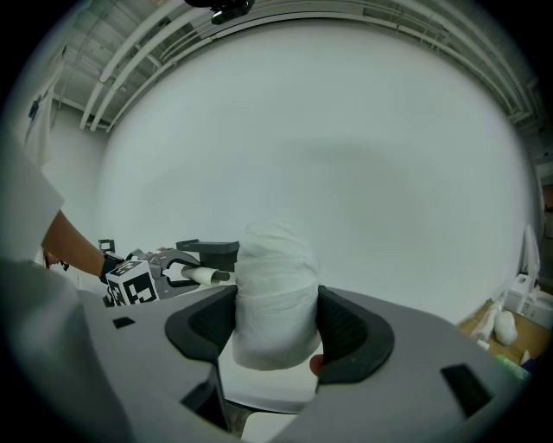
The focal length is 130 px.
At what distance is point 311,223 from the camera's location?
12.22 inches

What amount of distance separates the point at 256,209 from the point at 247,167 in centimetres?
12.5

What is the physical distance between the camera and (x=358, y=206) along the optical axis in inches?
11.38

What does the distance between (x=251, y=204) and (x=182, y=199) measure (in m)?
0.263

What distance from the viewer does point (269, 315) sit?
8.5 centimetres

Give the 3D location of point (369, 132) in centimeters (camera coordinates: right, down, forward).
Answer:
(26.3, -25.1, 28.3)

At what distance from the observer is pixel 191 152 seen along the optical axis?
1.294 ft

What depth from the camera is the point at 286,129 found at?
1.083 ft

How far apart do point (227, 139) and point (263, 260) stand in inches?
16.62

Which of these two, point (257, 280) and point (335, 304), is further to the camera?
point (257, 280)

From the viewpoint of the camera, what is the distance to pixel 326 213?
0.304 m

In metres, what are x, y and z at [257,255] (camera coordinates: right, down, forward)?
(-0.015, 0.027, 0.099)

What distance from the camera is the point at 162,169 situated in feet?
1.404

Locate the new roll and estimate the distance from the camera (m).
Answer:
(275, 290), 0.090 m

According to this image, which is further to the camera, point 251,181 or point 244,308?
point 251,181

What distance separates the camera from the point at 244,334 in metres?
0.084

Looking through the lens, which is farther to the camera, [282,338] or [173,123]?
[173,123]

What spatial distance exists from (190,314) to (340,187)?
13.63 inches
